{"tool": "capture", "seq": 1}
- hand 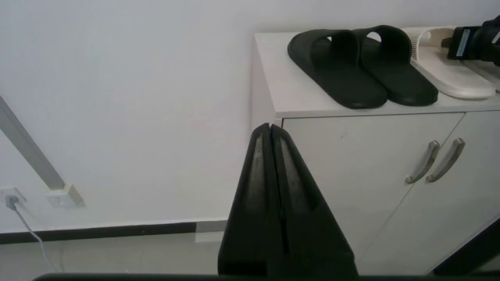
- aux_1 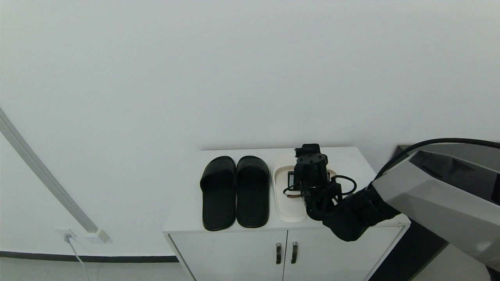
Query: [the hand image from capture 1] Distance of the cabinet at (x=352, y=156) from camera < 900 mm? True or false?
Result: true
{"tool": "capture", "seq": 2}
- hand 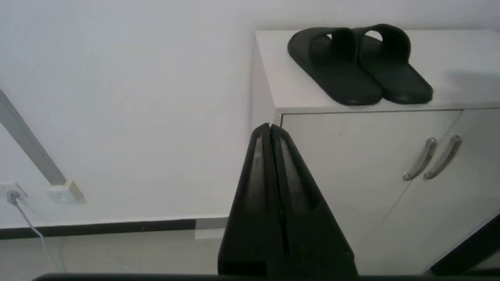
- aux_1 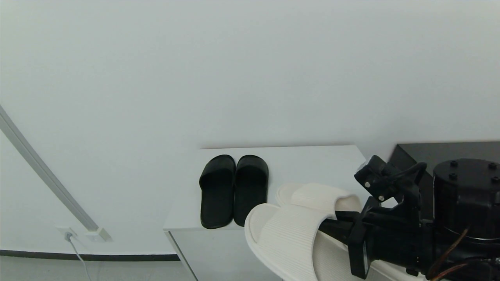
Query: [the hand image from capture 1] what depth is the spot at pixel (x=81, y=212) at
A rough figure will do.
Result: roughly 903 mm
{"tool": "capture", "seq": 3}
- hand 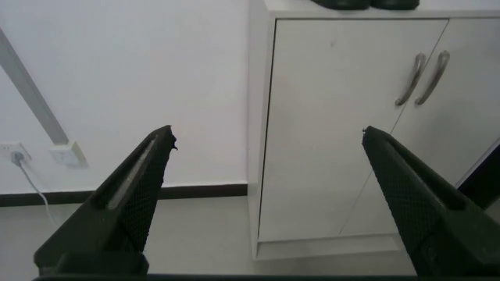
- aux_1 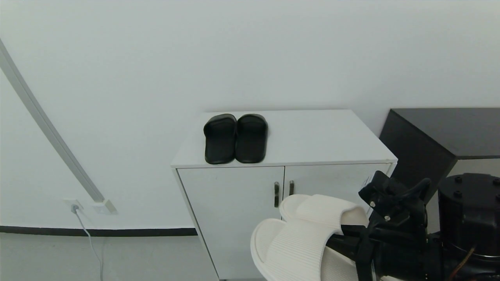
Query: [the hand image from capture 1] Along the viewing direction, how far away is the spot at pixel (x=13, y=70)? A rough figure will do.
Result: roughly 559 mm
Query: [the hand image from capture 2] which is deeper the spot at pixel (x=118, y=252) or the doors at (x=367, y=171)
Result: the spot at pixel (x=118, y=252)
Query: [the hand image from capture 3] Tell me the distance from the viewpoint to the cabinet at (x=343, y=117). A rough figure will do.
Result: roughly 494 mm
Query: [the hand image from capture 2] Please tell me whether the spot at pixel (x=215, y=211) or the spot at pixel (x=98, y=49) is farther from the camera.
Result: the spot at pixel (x=215, y=211)
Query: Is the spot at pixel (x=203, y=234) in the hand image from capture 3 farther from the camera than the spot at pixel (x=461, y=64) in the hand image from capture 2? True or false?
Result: true
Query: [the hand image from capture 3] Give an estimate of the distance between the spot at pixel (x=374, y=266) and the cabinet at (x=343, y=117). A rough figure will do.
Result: roughly 712 mm
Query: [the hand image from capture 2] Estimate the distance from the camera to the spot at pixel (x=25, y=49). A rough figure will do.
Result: roughly 544 mm
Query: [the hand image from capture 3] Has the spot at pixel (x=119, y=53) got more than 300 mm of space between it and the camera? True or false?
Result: true
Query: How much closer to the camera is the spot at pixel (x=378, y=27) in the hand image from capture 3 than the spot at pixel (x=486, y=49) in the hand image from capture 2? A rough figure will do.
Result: 153 mm
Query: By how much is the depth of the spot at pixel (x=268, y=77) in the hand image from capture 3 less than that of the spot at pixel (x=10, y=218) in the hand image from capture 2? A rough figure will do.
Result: 500 mm
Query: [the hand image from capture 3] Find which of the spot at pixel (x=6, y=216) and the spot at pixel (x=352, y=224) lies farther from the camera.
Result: the spot at pixel (x=6, y=216)
